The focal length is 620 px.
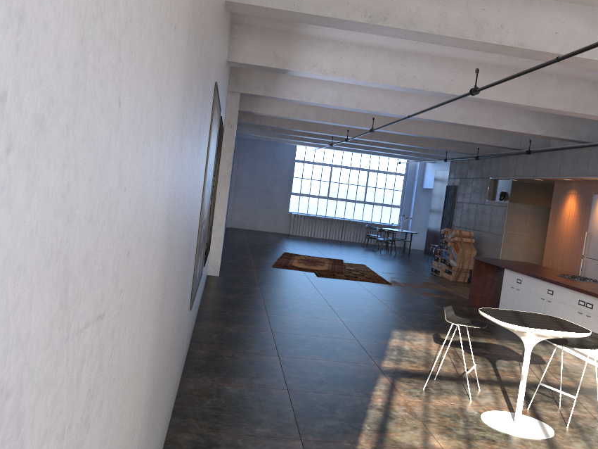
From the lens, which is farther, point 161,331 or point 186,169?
point 186,169

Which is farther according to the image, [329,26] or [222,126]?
[222,126]

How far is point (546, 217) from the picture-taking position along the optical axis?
14950 millimetres

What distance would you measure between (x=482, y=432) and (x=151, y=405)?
3317mm

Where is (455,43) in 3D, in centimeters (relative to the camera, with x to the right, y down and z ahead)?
(157, -182, 630)

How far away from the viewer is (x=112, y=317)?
1513 mm

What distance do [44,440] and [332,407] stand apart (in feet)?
15.0

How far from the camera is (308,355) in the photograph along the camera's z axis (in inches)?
274

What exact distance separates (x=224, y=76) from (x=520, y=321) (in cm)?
498

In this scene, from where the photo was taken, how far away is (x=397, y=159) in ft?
83.5

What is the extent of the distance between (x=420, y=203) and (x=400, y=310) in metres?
15.1

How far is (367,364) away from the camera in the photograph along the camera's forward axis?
687cm

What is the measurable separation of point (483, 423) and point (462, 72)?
17.8 ft

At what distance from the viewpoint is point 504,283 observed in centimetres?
1094

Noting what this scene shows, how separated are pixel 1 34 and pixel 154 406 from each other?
2.68 meters

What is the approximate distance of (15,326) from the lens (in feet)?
2.56

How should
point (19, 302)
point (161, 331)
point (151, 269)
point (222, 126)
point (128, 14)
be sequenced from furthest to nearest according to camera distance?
point (222, 126) → point (161, 331) → point (151, 269) → point (128, 14) → point (19, 302)

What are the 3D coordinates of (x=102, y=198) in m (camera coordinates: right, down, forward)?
(-0.39, -0.05, 1.22)

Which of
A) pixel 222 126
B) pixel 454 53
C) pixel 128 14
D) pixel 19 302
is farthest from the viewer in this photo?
pixel 222 126

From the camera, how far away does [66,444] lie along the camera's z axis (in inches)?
45.4

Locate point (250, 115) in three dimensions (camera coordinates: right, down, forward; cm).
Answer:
(-134, -300, 1728)

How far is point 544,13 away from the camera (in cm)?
613

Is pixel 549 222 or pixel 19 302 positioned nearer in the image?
pixel 19 302
